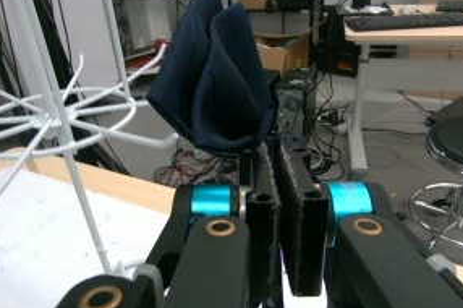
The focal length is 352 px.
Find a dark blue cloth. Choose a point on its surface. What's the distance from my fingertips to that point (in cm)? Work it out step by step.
Where the fingertips would meet: at (261, 185), depth ≈ 11.2 cm
Dark blue cloth: at (216, 78), depth ≈ 11.3 cm
Forward = object depth - fingertip depth = 11.3 - 11.2 = 0.1 cm
Right of the fingertips ≈ -1.5 cm
Down from the fingertips ≈ -3.4 cm
Distance = √(forward² + right² + down²) = √(0.1² + (-1.5)² + (-3.4)²) = 3.7 cm
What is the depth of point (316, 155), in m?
1.70
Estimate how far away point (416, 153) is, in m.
1.76
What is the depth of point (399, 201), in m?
1.44
